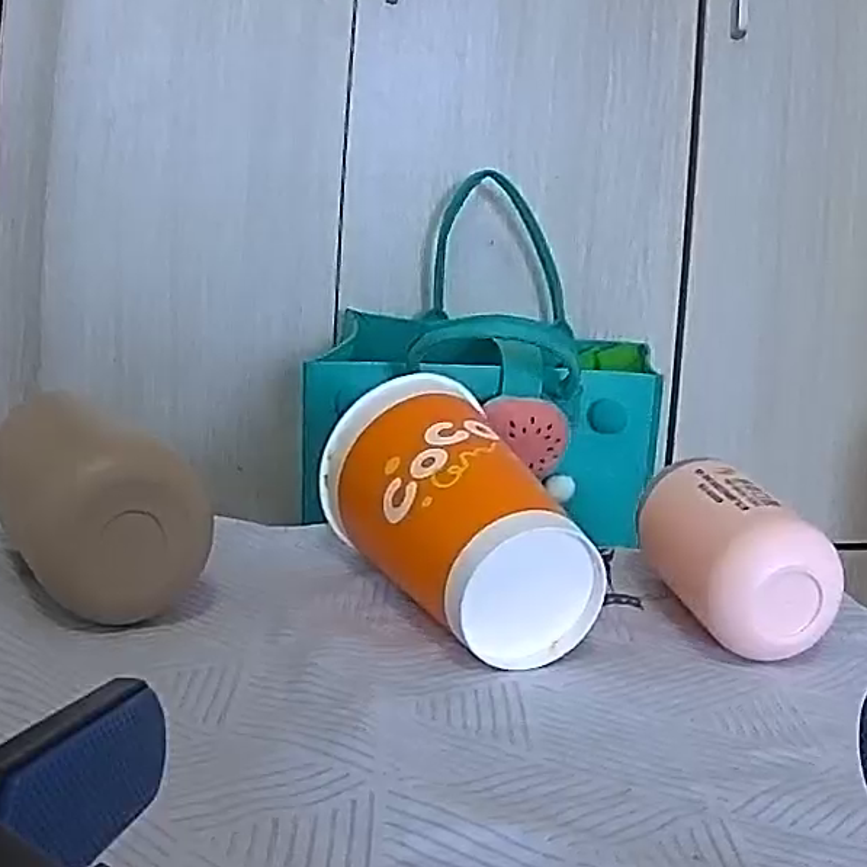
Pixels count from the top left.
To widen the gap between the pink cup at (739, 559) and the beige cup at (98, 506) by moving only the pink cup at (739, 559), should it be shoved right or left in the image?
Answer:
Right
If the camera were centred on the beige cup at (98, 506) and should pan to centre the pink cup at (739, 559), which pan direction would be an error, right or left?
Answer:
Left
